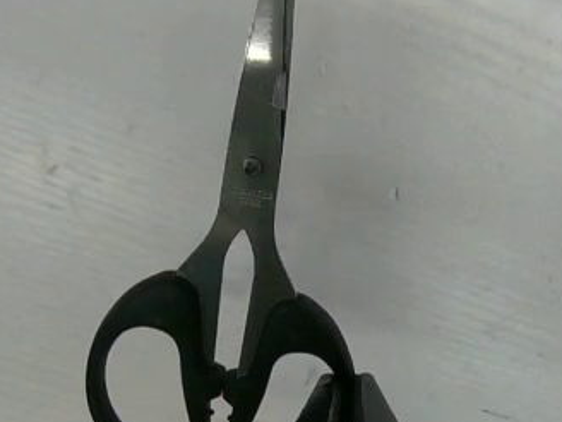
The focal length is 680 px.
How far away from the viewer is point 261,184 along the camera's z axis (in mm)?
128

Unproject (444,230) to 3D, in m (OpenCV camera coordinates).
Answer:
(0.049, 0.006, 0.201)

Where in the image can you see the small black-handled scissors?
(232, 266)

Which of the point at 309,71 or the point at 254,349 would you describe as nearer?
the point at 254,349

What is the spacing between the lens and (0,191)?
0.213 meters

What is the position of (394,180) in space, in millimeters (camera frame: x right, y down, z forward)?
(34, -9, 199)

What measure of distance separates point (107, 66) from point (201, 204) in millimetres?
46

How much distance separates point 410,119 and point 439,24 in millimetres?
26

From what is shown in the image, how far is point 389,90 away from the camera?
19.4cm

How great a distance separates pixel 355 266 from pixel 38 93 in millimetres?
104

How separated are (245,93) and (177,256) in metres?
0.099

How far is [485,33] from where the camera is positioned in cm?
18.7

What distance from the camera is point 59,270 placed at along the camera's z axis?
217 mm

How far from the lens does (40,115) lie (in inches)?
8.12

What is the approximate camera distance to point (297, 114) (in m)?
0.198

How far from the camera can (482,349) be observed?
8.19 inches

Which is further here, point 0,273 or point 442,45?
point 0,273

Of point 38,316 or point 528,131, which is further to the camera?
point 38,316
